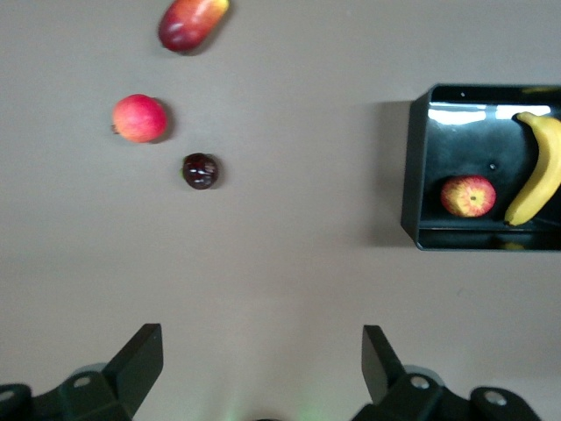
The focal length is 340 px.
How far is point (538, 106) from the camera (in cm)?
56.2
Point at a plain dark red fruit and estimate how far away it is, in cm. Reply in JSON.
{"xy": [199, 166], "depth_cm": 54.9}
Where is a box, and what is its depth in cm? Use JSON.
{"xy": [466, 132], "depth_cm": 57.4}
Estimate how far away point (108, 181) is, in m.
0.605
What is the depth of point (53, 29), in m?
0.557
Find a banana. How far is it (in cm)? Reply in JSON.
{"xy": [542, 184], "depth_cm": 54.8}
